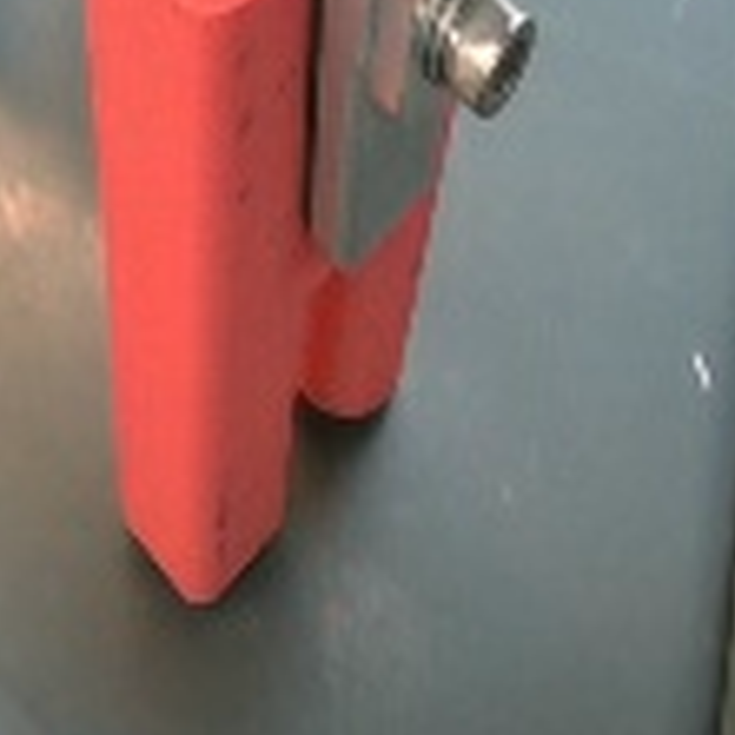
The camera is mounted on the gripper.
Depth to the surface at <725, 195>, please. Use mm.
Somewhere near 256 millimeters.
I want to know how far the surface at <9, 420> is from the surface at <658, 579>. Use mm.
~129 millimeters
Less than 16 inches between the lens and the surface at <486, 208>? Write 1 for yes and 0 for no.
1
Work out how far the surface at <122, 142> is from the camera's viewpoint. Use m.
Roughly 0.13 meters from the viewpoint.
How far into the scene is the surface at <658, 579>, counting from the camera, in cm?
Estimated at 21 centimeters.
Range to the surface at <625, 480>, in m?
Depth: 0.22 meters.
